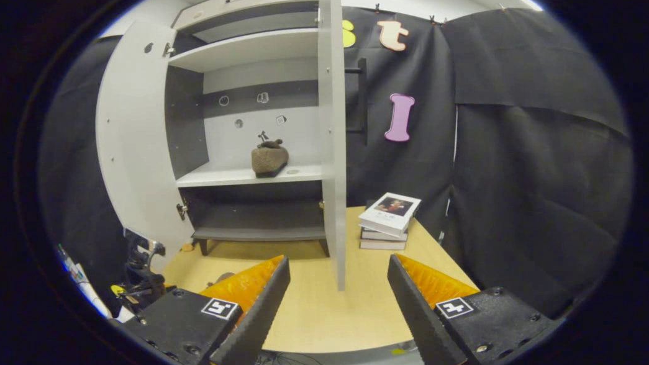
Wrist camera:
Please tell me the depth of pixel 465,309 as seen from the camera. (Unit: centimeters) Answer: 5.2
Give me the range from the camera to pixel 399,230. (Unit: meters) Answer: 0.583
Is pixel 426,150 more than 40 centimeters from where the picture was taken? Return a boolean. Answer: true
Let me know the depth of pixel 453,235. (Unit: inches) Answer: 40.6
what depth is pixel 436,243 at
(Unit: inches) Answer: 23.5
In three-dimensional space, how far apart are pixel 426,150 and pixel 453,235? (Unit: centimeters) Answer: 64.9
